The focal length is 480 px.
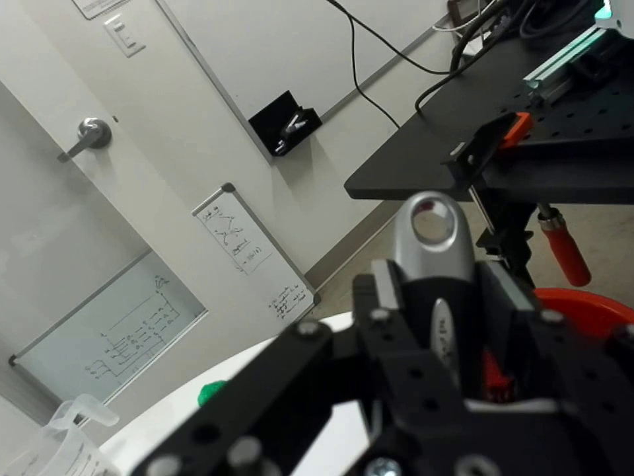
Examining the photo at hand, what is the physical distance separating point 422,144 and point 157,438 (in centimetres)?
43.4

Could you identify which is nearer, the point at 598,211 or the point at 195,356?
the point at 598,211

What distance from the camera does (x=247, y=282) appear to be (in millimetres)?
1677

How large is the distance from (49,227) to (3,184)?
0.541 feet

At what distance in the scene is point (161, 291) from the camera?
1.676 m

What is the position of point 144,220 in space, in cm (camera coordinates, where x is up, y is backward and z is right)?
(5.2, -147.3, -50.9)

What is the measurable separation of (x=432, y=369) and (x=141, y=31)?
1613 millimetres

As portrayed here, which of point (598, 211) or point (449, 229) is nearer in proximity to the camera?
point (449, 229)

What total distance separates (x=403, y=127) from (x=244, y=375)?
0.548 meters

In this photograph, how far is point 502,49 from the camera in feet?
2.053

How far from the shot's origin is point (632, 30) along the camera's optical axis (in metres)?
0.372

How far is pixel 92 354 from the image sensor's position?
5.329 ft

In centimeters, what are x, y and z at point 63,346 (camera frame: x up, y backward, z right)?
(-34.2, -158.5, -80.1)

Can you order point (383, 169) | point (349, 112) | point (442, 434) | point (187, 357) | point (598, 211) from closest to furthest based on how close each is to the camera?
point (442, 434)
point (383, 169)
point (598, 211)
point (187, 357)
point (349, 112)

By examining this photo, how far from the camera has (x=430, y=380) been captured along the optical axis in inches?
3.72

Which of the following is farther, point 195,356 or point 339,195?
point 339,195

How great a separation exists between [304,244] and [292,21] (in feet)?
2.602

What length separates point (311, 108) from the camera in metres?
1.747

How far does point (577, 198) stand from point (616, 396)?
11.29 inches

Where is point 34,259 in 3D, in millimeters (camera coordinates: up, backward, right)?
(-64, -1498, -839)

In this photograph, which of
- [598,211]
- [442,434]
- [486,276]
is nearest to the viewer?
[442,434]

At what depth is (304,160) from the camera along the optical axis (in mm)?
1795

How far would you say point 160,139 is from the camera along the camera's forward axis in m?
1.558
